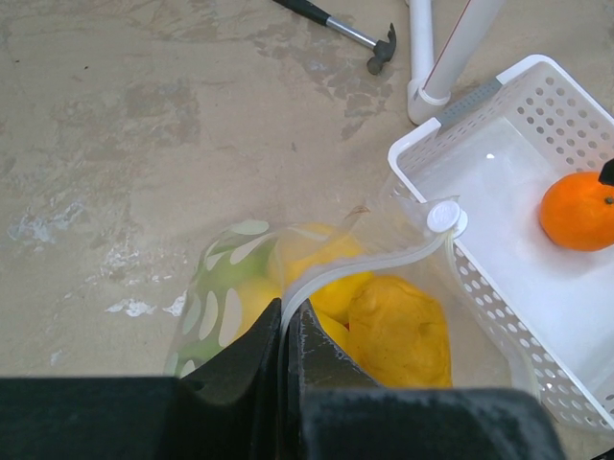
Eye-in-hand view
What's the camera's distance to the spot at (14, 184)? 391 mm
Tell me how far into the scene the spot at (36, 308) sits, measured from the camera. 357 mm
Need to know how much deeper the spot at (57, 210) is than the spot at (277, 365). 303 mm
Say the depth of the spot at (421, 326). 216 mm
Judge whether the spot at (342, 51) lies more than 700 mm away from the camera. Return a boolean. False
